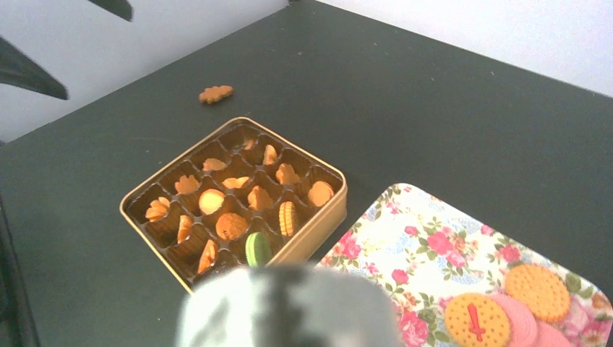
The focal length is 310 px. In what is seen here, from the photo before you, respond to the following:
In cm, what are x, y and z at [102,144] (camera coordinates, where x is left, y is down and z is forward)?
(31.6, -4.7, 48.8)

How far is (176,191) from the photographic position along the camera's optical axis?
0.362 meters

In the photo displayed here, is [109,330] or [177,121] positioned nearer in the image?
[109,330]

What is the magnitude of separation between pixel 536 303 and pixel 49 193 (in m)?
0.582

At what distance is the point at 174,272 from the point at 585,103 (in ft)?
1.830

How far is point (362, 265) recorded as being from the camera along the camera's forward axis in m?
0.312

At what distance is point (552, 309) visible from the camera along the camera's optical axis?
259 mm

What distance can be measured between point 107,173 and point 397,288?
41.1 centimetres

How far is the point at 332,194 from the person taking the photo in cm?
32.8

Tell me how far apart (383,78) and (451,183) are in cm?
23.1

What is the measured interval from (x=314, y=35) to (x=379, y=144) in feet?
1.099

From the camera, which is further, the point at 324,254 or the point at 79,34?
the point at 79,34

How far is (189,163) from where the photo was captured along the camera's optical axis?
367mm

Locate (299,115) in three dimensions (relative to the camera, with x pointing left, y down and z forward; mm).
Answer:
(5, -90, 477)

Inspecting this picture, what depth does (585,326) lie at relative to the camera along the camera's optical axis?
0.255m

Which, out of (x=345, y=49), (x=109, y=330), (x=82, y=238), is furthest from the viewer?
(x=345, y=49)

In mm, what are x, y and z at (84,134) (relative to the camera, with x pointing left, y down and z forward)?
(361, -66, 511)

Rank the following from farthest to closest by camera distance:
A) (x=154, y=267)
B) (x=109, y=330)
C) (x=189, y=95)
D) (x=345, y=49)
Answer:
(x=345, y=49)
(x=189, y=95)
(x=154, y=267)
(x=109, y=330)

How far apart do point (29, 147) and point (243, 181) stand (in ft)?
1.362

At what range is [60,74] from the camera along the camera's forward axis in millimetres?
578

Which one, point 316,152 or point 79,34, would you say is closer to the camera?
point 316,152

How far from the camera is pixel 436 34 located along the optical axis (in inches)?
23.27

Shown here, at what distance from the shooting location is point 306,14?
707 millimetres
